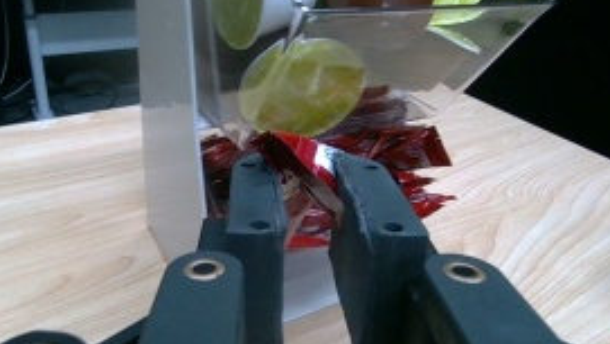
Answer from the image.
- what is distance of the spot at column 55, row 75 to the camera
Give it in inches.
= 74.6
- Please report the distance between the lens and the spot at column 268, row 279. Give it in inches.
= 3.1
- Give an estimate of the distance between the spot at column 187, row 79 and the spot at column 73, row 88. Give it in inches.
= 77.4
